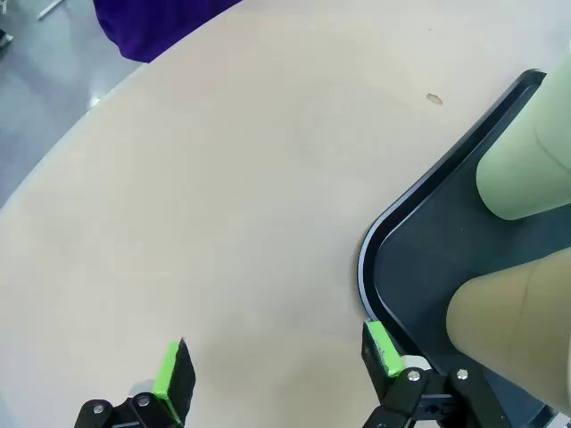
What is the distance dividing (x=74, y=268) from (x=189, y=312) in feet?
0.396

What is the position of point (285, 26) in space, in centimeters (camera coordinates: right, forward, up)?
(0.4, 28.4, 19.3)

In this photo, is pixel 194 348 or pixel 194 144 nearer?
pixel 194 348

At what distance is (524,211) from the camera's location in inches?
7.73

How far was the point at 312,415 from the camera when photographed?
213 millimetres

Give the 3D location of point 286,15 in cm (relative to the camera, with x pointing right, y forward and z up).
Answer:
(0.6, 28.7, 21.0)

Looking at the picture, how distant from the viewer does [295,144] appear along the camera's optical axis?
256 mm

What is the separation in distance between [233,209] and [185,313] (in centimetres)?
8.9

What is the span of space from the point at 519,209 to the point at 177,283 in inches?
10.64

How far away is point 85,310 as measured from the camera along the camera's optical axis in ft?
0.793

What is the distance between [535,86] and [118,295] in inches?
18.13

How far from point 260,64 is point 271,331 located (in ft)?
0.755

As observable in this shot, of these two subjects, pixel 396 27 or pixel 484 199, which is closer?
pixel 484 199

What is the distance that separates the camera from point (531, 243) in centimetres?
21.7

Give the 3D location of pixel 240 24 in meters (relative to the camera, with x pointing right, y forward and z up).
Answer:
(-0.042, 0.289, 0.201)

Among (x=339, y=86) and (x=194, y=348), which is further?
(x=339, y=86)

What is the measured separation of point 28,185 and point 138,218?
0.160 metres

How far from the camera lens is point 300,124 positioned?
25.9 cm

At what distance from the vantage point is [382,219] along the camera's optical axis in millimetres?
235

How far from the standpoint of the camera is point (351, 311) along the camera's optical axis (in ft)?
0.744

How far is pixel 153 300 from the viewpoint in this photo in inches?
9.43
